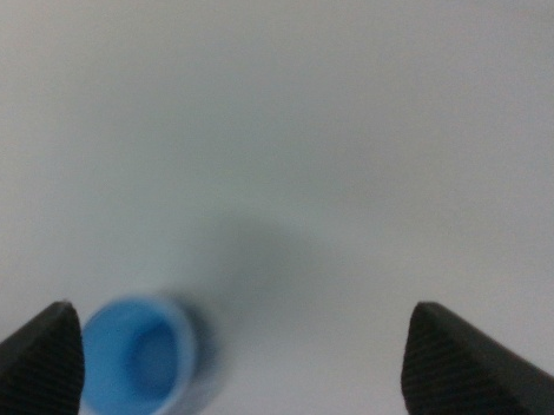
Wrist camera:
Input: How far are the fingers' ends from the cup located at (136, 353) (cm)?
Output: 24.7cm
